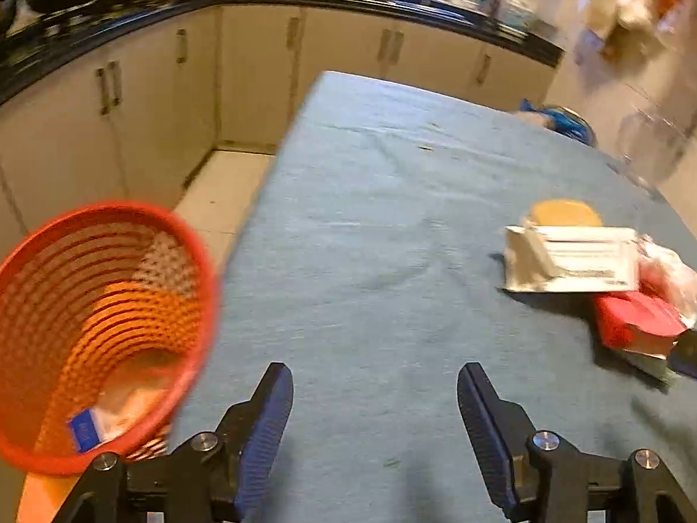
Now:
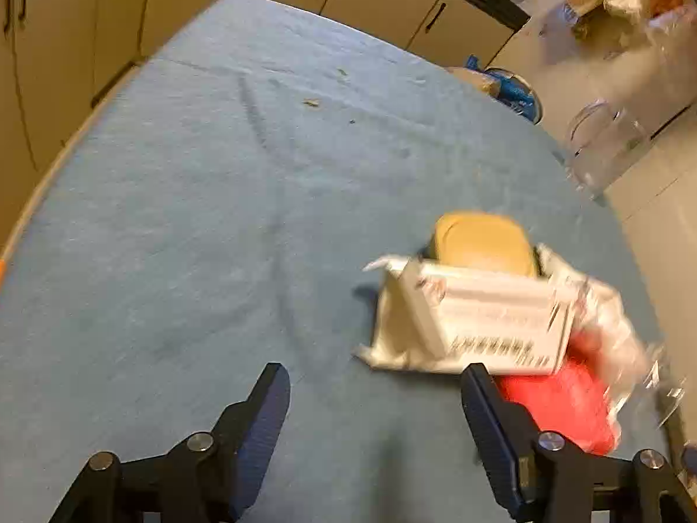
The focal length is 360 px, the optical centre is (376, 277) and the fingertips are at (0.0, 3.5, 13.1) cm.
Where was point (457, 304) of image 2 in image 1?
[555, 248]
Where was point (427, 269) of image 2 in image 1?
[534, 226]
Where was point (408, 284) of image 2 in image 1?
[525, 232]
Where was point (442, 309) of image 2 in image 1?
[548, 247]
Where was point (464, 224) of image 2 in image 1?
[551, 204]
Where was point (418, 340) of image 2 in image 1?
[537, 266]
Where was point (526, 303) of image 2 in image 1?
[600, 243]
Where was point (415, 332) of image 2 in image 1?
[535, 260]
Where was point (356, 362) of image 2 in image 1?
[501, 291]
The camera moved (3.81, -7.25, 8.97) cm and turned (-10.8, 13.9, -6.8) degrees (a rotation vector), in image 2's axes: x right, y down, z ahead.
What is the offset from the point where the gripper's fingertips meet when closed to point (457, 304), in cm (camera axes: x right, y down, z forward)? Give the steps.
In image 1: (555, 248)
Lens distortion: significant, but it mostly cancels in the depth
With the camera's turn undone = (555, 248) rotated by (10.8, -13.9, 6.8) degrees = (465, 199)
Parallax in y = 199 - 304 = -105 px
Pixels from centre = 199 - 277 = -78 px
Depth = (focal length * move down - pixels from centre * move ahead) / parallax = (360 * (-7.25) - (-78) * 8.97) / (-105) = (-2610 - (-699.66)) / (-105) = -1910.34 / (-105) = 18.2 cm
Right of the camera = (x - centre x) * depth / focal length = (457 - 376) * 18.2 / 360 = 4.1 cm
Down from the camera = (y - centre y) * depth / focal length = (304 - 277) * 18.2 / 360 = 1.4 cm
Offset = (right, down, depth) - fingertips = (4.1, 1.4, 18.2) - (0.0, 3.5, 13.1) = (4.1, -2.1, 5.1) cm
If I closed now, would that point be between the fingertips? no
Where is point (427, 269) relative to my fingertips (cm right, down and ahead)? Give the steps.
In image 1: (534, 226)
Lens distortion: small
With the camera's turn undone = (534, 226) rotated by (10.8, -13.9, 6.8) degrees = (451, 174)
Parallax in y = 174 - 269 = -95 px
Pixels from centre = 174 - 277 = -103 px
Depth = (focal length * move down - pixels from centre * move ahead) / parallax = (360 * (-7.25) - (-103) * 8.97) / (-95) = (-2610 - (-923.91)) / (-95) = -1686.09 / (-95) = 17.7 cm
Right of the camera = (x - centre x) * depth / focal length = (427 - 376) * 17.7 / 360 = 2.5 cm
Down from the camera = (y - centre y) * depth / focal length = (269 - 277) * 17.7 / 360 = -0.4 cm
Offset = (right, down, depth) - fingertips = (2.5, -0.4, 17.7) - (0.0, 3.5, 13.1) = (2.5, -3.9, 4.6) cm
If I closed now, would that point be between the fingertips? no
